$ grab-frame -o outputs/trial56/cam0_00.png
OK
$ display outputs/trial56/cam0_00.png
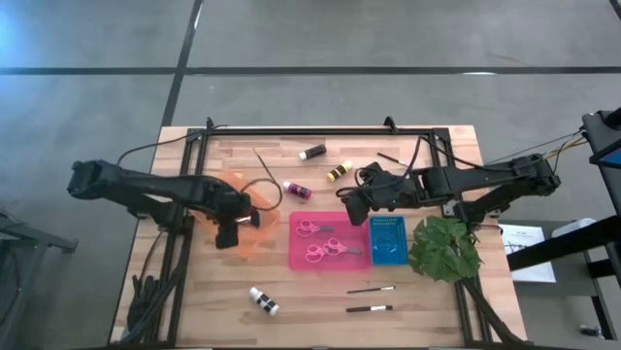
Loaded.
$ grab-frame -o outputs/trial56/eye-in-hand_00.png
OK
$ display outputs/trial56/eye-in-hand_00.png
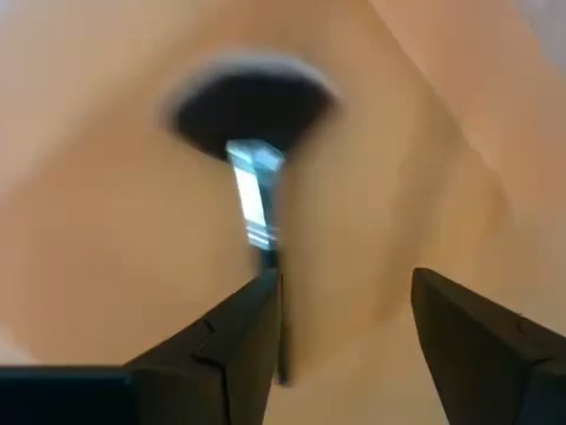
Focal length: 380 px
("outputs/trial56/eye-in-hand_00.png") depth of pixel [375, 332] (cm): 18.9
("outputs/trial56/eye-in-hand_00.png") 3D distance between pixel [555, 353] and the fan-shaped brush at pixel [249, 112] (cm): 14.6
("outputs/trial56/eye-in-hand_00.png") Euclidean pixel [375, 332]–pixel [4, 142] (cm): 19.4
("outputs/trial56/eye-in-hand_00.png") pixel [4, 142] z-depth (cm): 17.9
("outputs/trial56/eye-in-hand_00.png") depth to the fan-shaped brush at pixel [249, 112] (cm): 17.2
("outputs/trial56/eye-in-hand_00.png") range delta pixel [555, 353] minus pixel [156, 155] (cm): -12.1
